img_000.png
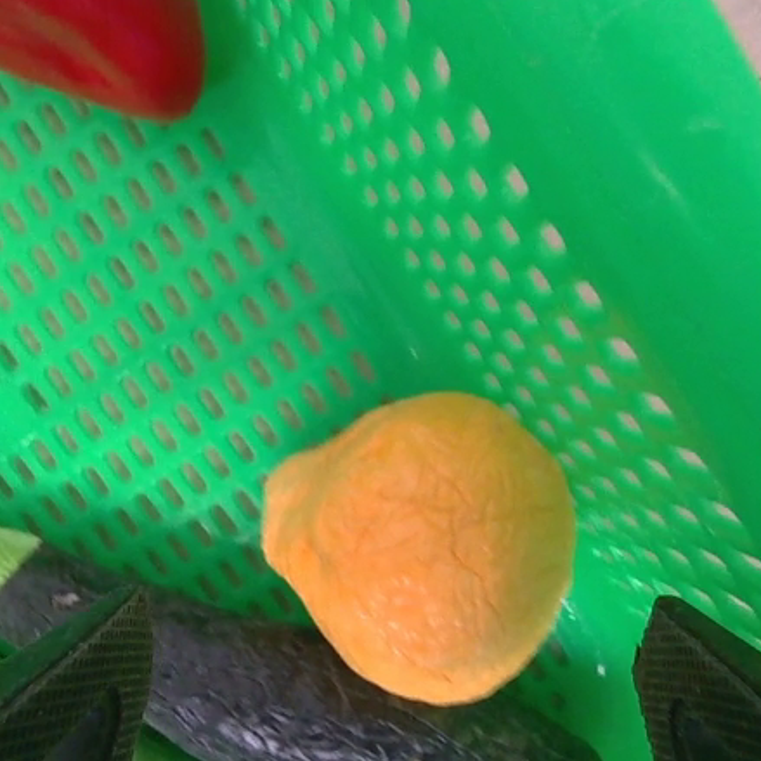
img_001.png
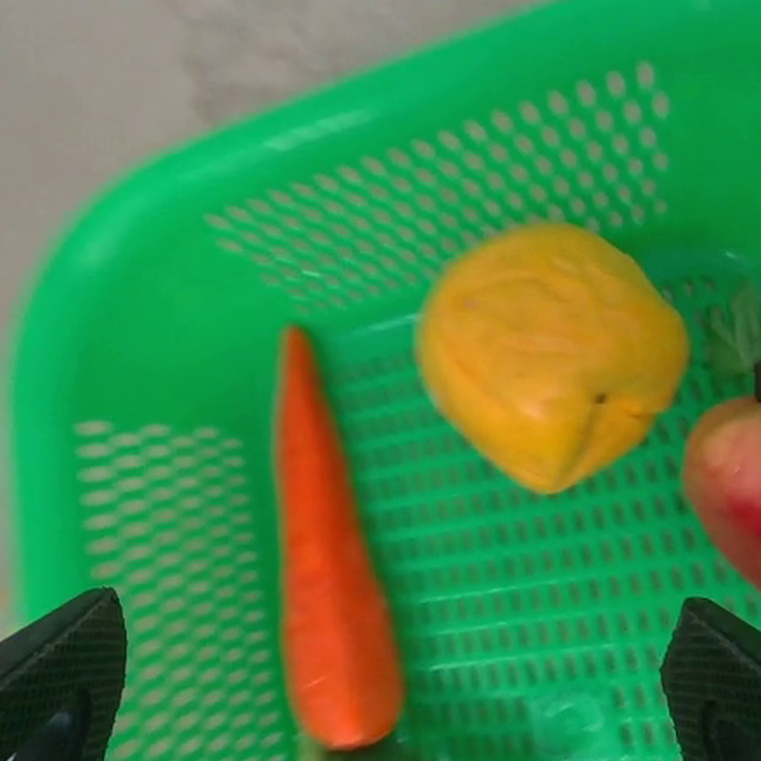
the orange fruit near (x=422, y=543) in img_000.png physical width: 4.9 cm
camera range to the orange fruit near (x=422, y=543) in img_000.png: 10.2 cm
